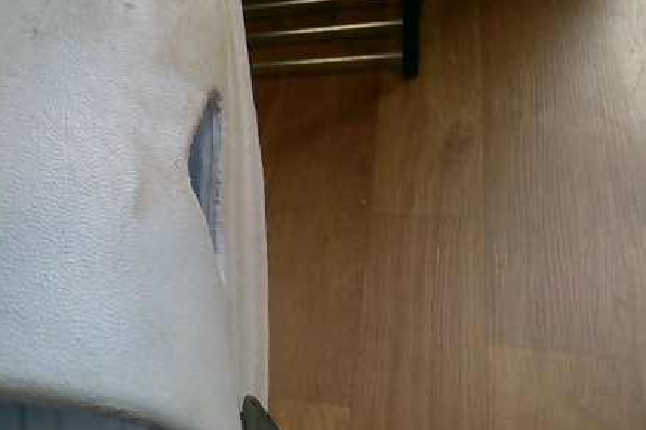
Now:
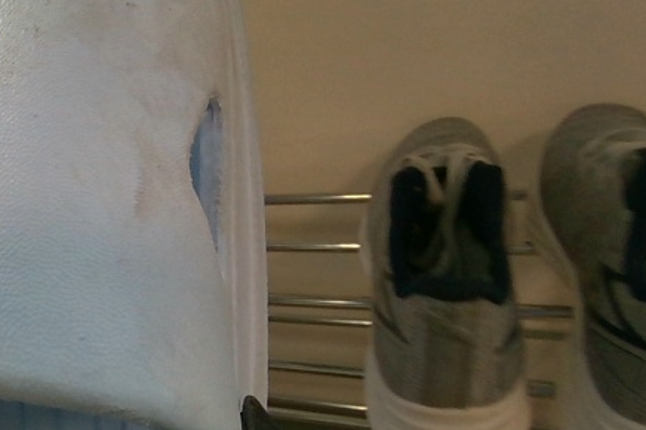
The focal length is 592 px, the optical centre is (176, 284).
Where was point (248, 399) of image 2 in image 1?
on the gripper
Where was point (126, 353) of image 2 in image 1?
moved
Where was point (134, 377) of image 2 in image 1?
moved
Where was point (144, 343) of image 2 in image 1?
moved
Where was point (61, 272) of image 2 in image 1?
moved
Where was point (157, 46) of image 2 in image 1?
moved
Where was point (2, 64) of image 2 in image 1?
moved
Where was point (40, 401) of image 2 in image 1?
on the gripper
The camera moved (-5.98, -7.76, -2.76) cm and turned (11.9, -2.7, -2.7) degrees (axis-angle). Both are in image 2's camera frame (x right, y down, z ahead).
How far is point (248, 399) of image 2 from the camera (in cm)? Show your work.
In image 1: it moves with the camera, so can't triangulate
Depth: about 9.1 cm
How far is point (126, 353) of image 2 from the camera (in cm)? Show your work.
In image 1: it moved, so can't triangulate
Depth: about 6.8 cm
